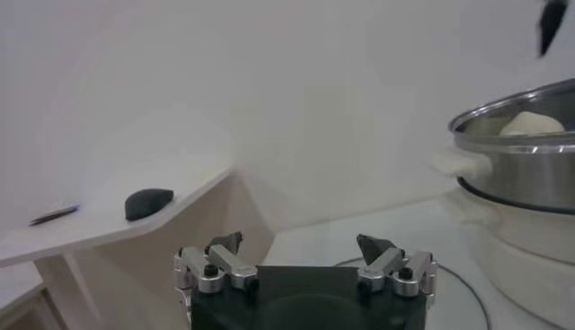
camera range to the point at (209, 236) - 0.85 metres
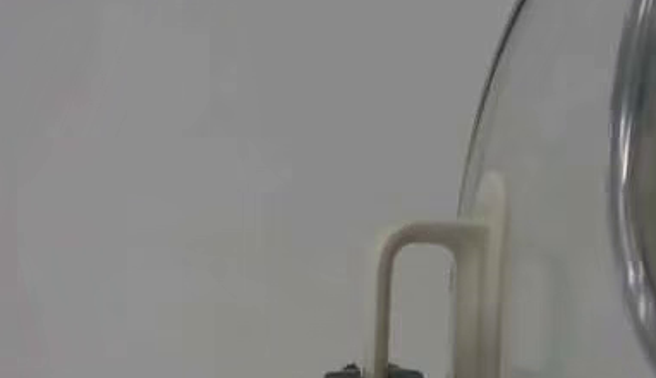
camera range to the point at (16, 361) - 0.53 metres
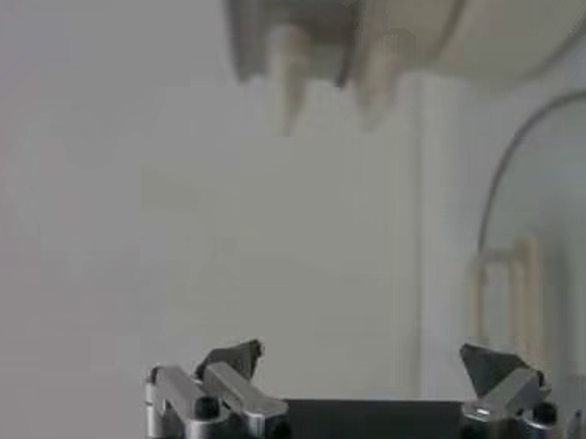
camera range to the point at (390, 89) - 0.31 metres
